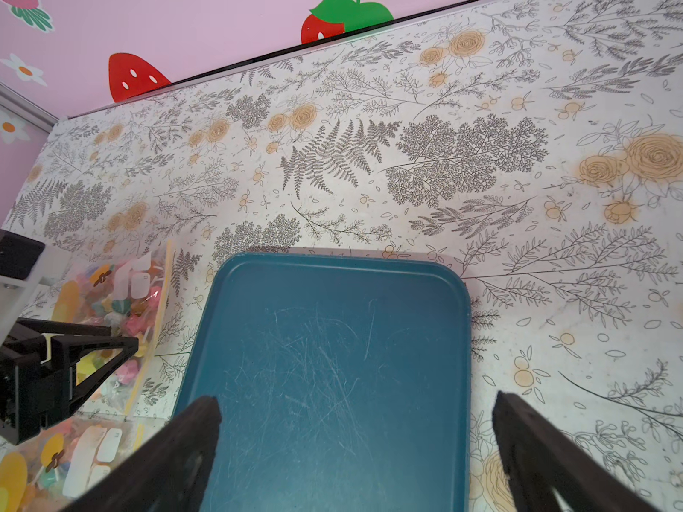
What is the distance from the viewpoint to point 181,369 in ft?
1.062

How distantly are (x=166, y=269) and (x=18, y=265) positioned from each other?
0.375 ft

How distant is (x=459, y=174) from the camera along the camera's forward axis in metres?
0.281

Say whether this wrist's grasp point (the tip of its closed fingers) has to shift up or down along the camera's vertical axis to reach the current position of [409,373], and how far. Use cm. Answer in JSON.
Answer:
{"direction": "down", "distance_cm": 4.1}

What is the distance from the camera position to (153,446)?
7.5 centimetres

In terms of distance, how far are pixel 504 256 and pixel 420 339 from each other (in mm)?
99

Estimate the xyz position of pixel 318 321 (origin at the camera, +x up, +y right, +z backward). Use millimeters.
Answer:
(-58, -22, -277)

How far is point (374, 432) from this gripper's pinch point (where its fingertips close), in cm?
15.7

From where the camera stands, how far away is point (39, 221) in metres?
0.542

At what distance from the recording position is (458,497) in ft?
0.647

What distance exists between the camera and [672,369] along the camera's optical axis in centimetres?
18.2

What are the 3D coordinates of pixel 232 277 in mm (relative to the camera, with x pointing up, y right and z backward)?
(-22, -124, -335)

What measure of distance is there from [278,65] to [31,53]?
48.8 cm

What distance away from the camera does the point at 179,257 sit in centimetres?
38.5

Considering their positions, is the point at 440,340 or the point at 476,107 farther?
the point at 476,107

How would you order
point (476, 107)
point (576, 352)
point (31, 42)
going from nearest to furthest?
point (576, 352) → point (476, 107) → point (31, 42)

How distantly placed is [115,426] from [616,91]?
1.968 feet

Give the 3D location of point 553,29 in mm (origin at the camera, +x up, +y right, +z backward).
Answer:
(230, 231, -296)

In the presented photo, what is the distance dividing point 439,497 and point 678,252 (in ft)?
0.790

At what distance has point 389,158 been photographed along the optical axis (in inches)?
12.49

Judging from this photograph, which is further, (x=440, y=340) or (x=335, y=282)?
(x=335, y=282)

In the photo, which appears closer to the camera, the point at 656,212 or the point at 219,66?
the point at 656,212

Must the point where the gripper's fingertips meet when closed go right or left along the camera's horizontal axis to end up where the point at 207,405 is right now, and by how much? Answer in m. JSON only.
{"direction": "left", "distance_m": 0.048}

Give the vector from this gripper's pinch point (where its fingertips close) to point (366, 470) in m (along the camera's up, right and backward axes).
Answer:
(-0.105, 0.015, -0.127)

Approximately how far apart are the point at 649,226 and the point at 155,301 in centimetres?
46.8

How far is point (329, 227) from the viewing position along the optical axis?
31.6 centimetres

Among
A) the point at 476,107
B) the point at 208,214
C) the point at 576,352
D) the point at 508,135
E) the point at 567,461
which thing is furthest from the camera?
the point at 208,214
